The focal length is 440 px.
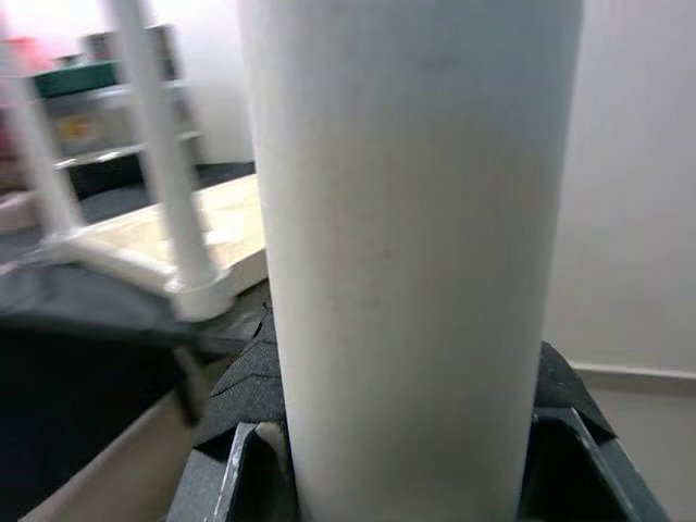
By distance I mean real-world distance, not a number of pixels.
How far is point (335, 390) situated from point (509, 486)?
2.8cm

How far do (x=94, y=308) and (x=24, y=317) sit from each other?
0.09m

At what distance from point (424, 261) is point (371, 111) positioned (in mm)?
17

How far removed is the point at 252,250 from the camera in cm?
45.1

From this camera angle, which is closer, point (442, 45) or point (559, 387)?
point (442, 45)

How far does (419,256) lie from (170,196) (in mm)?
369

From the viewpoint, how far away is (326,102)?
4.7cm

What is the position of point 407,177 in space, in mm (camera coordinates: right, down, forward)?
(6, -9, 48)

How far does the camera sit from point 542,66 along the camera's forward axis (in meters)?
0.05

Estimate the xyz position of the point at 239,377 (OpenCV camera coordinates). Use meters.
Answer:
(-0.018, 0.019, 0.072)

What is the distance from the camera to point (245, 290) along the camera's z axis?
0.43 m

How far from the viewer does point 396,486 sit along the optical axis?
57 millimetres

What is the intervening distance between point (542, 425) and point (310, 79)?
0.182 feet

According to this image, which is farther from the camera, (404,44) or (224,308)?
(224,308)

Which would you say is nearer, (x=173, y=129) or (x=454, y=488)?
(x=454, y=488)

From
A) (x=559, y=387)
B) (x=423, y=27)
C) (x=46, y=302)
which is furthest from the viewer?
(x=46, y=302)

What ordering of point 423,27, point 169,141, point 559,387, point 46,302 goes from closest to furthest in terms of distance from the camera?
1. point 423,27
2. point 559,387
3. point 169,141
4. point 46,302

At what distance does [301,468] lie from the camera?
62 mm

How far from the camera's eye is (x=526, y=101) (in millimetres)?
46

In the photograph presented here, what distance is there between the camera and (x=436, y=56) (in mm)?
44

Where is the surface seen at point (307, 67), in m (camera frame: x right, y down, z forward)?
(-0.005, -0.020, 0.046)

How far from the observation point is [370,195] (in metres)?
0.05

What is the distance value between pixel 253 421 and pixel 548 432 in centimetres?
4.2
